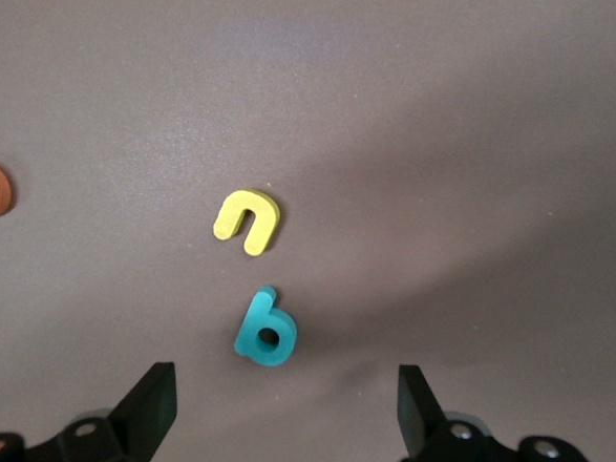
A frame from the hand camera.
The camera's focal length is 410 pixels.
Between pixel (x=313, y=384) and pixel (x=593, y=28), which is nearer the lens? pixel (x=593, y=28)
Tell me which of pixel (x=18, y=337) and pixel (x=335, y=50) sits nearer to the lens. pixel (x=335, y=50)
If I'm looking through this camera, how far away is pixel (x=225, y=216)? approx. 169 millimetres
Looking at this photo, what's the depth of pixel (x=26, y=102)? approx. 178 millimetres
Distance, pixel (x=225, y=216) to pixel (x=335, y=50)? approx. 79 millimetres
